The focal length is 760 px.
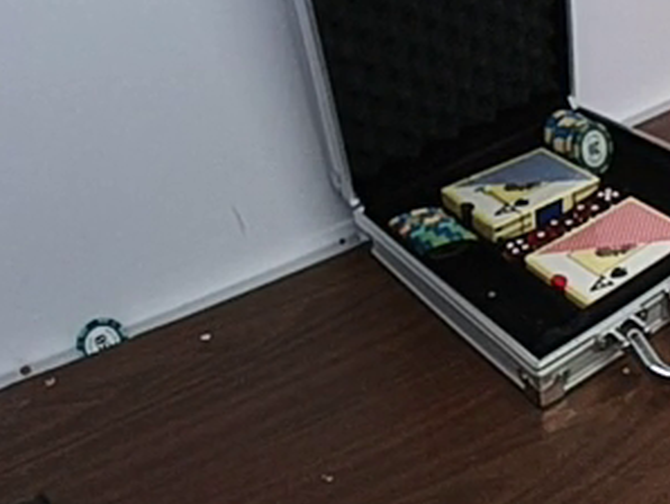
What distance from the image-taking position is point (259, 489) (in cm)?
38.5

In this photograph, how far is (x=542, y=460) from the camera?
1.167 feet

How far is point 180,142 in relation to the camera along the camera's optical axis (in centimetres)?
50.6

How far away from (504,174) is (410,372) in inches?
6.68

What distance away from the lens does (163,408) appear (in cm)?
45.4

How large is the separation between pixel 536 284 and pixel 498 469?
0.404 feet

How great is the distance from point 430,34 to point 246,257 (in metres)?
0.21

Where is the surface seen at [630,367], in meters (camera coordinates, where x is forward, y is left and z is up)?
(0.387, -0.159, -0.065)

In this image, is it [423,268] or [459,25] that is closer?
[423,268]

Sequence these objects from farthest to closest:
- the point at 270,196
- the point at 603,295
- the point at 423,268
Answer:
1. the point at 270,196
2. the point at 423,268
3. the point at 603,295

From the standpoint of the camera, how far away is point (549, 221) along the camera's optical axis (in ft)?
1.57

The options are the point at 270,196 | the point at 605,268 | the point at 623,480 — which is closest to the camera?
the point at 623,480

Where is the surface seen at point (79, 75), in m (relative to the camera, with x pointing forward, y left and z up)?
(0.460, 0.165, 0.111)

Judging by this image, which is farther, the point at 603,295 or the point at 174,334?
the point at 174,334

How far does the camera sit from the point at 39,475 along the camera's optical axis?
1.397ft

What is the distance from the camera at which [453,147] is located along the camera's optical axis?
0.54 meters

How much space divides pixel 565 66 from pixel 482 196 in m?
0.14

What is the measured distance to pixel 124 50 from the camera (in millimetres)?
463

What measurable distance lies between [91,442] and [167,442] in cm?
5.4

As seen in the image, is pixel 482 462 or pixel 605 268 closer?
pixel 482 462

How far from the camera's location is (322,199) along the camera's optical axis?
1.842 feet

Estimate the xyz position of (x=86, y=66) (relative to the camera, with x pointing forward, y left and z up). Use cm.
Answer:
(46.0, 16.1, 11.6)

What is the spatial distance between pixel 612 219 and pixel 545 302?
79 millimetres
